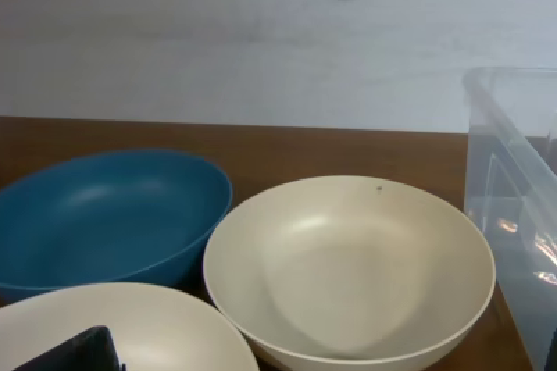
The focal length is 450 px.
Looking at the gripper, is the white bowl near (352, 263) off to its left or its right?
Right for the white bowl near (352, 263).

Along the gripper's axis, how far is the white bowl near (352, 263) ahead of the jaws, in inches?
Close to 9.6 inches.

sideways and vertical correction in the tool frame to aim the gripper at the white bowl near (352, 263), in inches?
The alignment correction needed for the white bowl near (352, 263) in the gripper's frame is 0.4 inches right and 5.9 inches down.

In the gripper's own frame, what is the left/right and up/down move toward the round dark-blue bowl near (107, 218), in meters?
It's 0.222 meters left and 0.142 meters down in the gripper's frame.

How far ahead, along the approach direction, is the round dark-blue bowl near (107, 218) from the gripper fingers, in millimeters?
That'd be 302 millimeters.

